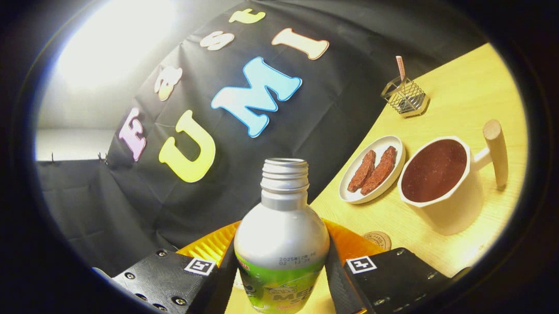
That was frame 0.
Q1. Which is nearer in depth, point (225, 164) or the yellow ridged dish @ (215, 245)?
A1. The yellow ridged dish @ (215, 245)

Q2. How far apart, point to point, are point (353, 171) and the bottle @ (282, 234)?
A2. 42.9 centimetres

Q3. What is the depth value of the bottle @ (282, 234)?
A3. 8.8 centimetres

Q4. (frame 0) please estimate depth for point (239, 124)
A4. 67.6 centimetres

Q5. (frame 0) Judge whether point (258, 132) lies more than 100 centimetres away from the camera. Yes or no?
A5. No

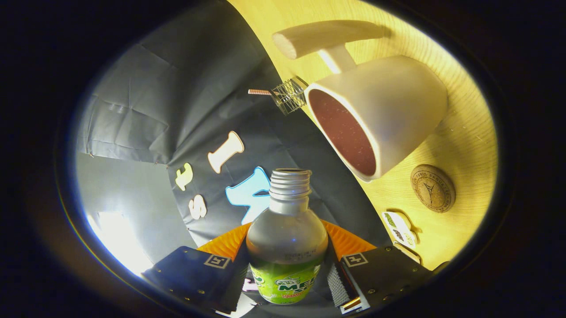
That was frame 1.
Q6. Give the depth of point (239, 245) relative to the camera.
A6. 8.9 centimetres

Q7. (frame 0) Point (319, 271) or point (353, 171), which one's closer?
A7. Point (319, 271)

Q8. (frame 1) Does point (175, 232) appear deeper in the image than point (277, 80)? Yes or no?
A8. Yes

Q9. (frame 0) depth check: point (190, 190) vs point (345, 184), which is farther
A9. Point (190, 190)

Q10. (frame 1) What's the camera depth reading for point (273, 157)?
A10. 70.8 centimetres

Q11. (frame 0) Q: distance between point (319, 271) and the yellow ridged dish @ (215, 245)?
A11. 7.6 centimetres

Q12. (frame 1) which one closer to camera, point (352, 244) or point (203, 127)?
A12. Point (352, 244)

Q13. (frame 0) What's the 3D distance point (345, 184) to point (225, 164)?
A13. 47.8 centimetres

